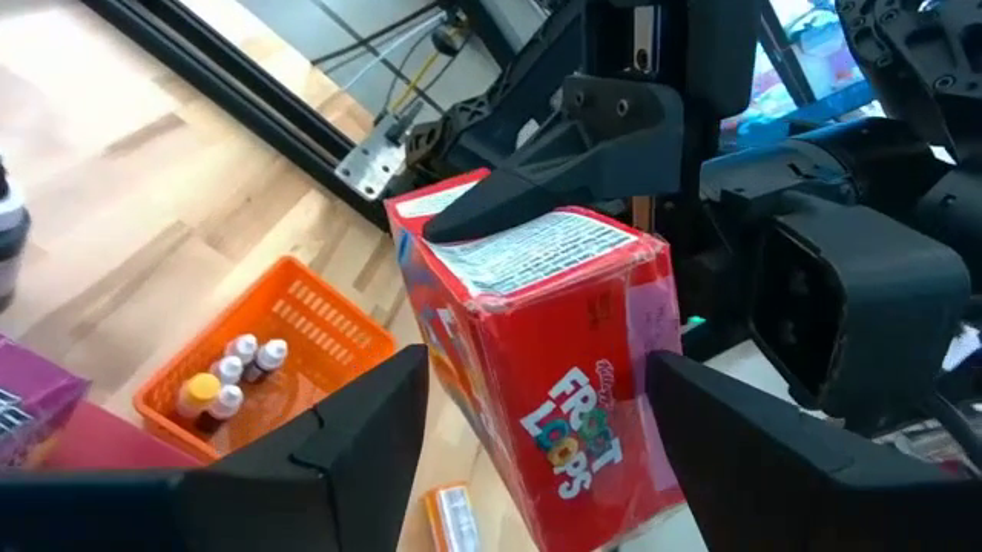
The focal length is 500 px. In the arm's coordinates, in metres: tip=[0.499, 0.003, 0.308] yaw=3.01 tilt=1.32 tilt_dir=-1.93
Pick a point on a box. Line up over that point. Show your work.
Box: pixel (576, 382)
Going straight down, the gripper lands at: (541, 367)
Offset right in the picture ≈ 0.000 m
Offset up in the picture ≈ -0.009 m
Picture right, in the arm's axes = (cos(yaw), sin(yaw)) = (cos(3.01), sin(3.01)) = (-0.991, 0.131)
Picture up, in the arm's axes = (-sin(yaw), cos(yaw)) = (-0.131, -0.991)
Move = offset right × picture right + offset up × picture up = 0.000 × (-0.991, 0.131) + (-0.009) × (-0.131, -0.991) = (0.001, 0.009) m
Target = tip + move = (0.499, 0.003) + (0.001, 0.009) = (0.500, 0.012) m
Length of the move = √(0.001² + 0.009²) = 0.009 m
Lined up already (within 0.02 m)? 0.009 < 0.02, so yes
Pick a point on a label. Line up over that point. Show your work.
Label: pixel (560, 244)
Going straight down, the gripper lands at: (541, 367)
Offset right in the picture ≈ -0.010 m, ignoring height (the point only appears right of the landing spot because of the viewpoint)
Offset up in the picture ≈ 0.020 m
Picture right, in the arm's axes = (cos(yaw), sin(yaw)) = (cos(3.01), sin(3.01)) = (-0.991, 0.131)
Picture up, in the arm's axes = (-sin(yaw), cos(yaw)) = (-0.131, -0.991)
Move = offset right × picture right + offset up × picture up = -0.010 × (-0.991, 0.131) + 0.020 × (-0.131, -0.991) = (0.007, -0.021) m
Target = tip + move = (0.499, 0.003) + (0.007, -0.021) = (0.506, -0.018) m
Length of the move = √(0.007² + (-0.021)²) = 0.022 m
Lined up already (within 0.02 m)? 0.022 ≥ 0.02, so no
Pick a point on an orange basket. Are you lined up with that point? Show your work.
Orange basket: pixel (319, 333)
Going straight down, the gripper lands at: (541, 367)
Offset right in the picture ≈ 0.017 m, ignoring height (the point only appears left of the landing spot because of the viewpoint)
Offset up in the picture ≈ 0.212 m
Picture right, in the arm's axes = (cos(yaw), sin(yaw)) = (cos(3.01), sin(3.01)) = (-0.991, 0.131)
Picture up, in the arm's axes = (-sin(yaw), cos(yaw)) = (-0.131, -0.991)
Move = offset right × picture right + offset up × picture up = 0.017 × (-0.991, 0.131) + 0.212 × (-0.131, -0.991) = (-0.045, -0.208) m
Target = tip + move = (0.499, 0.003) + (-0.045, -0.208) = (0.454, -0.205) m
Length of the move = √((-0.045)² + (-0.208)²) = 0.213 m
Lined up (within 0.02 m)? 0.213 ≥ 0.02, so no
